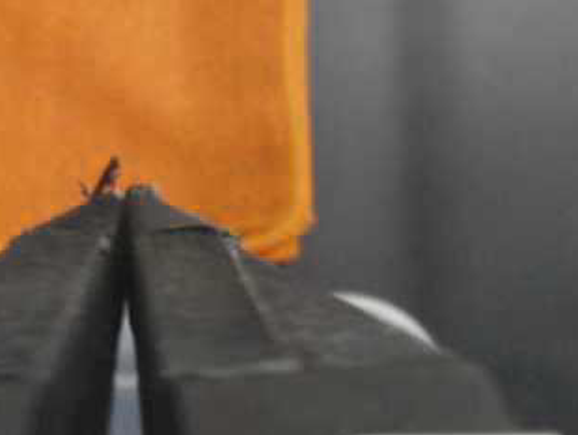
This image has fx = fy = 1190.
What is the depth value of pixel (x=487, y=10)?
Around 43.2 centimeters
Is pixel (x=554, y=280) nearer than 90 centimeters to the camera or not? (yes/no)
Yes
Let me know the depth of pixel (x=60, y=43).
Around 39.6 centimeters
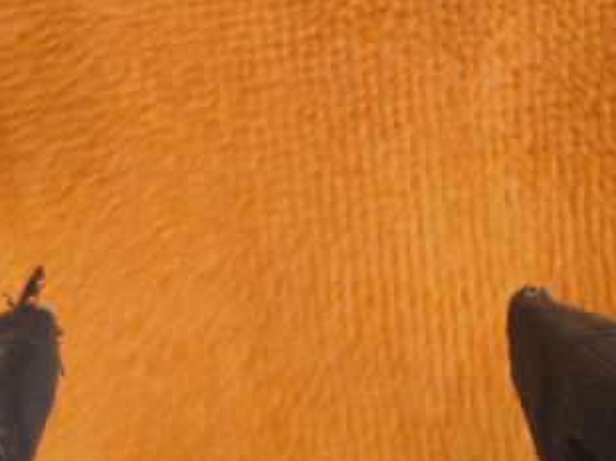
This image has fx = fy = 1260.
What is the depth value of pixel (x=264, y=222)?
Around 17.6 centimeters
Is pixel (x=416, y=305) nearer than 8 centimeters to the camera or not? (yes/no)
No
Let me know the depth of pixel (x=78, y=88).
Around 17.4 centimeters
